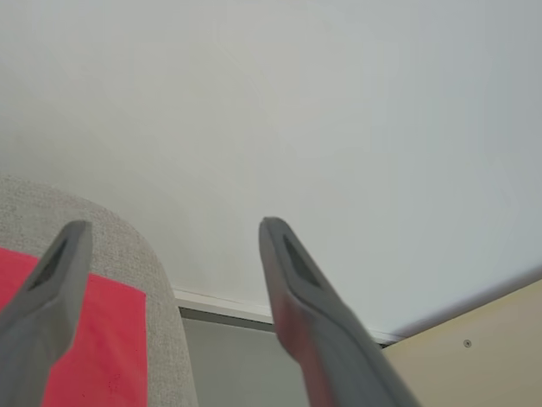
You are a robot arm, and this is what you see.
Prompt: Tell me how far into the scene point (337, 400) sits, measured from the camera. No need to be exact.
Response: 0.07 m

Prompt: Tell me how far into the scene point (17, 374) sits, measured from the camera. No need to be exact.
Response: 0.06 m

Prompt: Tell me how far into the scene point (293, 161) sits, measured from the camera. No need to be exact.
Response: 0.42 m

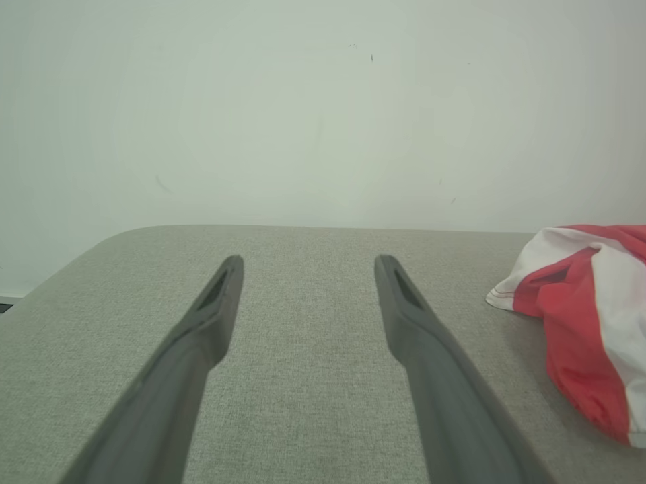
Prompt: Tell me how far into the scene the white wall at (278, 101) sits, measured from the camera. No need to be exact.
Response: 0.59 m

Prompt: Tell me how far into the scene point (623, 197) sits, measured from the camera. No need to be exact.
Response: 0.66 m

Prompt: Tell me how far into the scene the garment at (628, 323) sits, measured from the camera. No need to be exact.
Response: 0.20 m

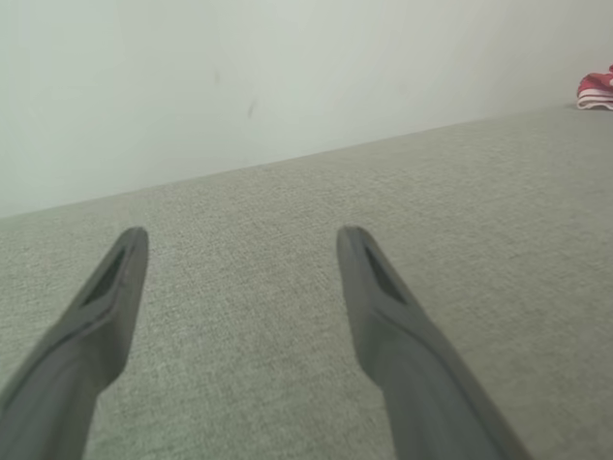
Prompt: Tell me how far into the scene the pale wall at (102, 33) sits, measured from the camera. No need to be exact.
Response: 0.38 m

Prompt: Tell me how far into the scene point (420, 116) sits, measured from the camera. No need to be exact.
Response: 0.57 m

Prompt: Tell me how far into the scene point (304, 177) sits, measured from the camera. No need to be exact.
Response: 0.28 m

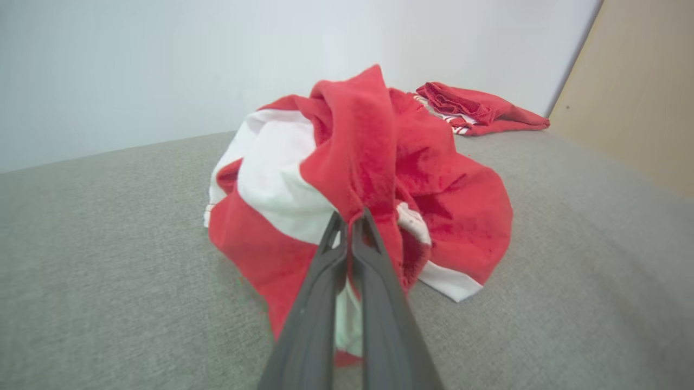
Prompt: Tell me how far into the scene the pale wall at (162, 65) sits, measured from the camera. No need to be exact.
Response: 0.40 m

Prompt: Tell me how far into the scene point (604, 285) sits, measured from the camera. No need to be exact.
Response: 0.19 m

Prompt: Tell me how far into the scene point (596, 375) sits, measured from the camera. No need to be exact.
Response: 0.14 m

